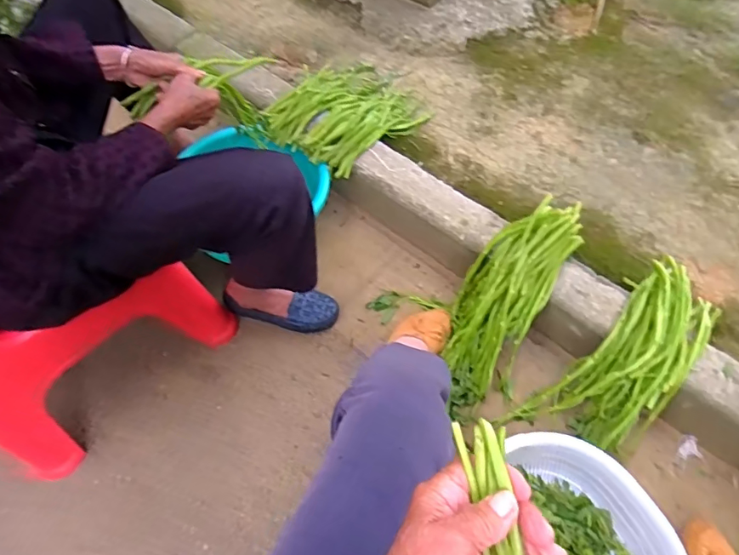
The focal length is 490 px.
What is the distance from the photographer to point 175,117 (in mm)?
712

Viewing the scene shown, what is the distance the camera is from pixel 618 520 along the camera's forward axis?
0.757 metres

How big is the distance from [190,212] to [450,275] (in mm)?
594

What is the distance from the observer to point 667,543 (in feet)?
2.195

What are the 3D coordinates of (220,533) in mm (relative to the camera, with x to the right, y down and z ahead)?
(-239, 411, 789)

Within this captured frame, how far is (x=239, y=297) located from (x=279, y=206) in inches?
15.79

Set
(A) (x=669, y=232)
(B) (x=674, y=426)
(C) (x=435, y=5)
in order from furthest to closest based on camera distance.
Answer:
1. (C) (x=435, y=5)
2. (A) (x=669, y=232)
3. (B) (x=674, y=426)

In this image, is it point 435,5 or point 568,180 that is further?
point 435,5

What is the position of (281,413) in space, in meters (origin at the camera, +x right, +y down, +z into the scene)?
(-0.160, 0.245, 0.886)

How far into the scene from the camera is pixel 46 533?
0.797 meters

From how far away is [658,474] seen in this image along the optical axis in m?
0.808

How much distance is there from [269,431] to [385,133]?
67.8cm

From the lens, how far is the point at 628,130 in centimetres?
113.1

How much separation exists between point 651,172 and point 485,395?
0.626 m

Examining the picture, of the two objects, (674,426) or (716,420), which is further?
(674,426)

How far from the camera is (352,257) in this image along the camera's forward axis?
1.061 meters

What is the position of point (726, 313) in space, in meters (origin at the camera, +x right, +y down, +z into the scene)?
(0.614, 0.062, 0.843)

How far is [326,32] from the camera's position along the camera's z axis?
1.415 meters

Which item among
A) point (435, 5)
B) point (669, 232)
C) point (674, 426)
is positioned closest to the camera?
point (674, 426)

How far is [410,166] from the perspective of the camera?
1.022 metres

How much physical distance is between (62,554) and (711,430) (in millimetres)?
1052

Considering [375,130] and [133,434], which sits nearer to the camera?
[133,434]

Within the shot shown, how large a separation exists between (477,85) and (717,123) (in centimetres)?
56.0
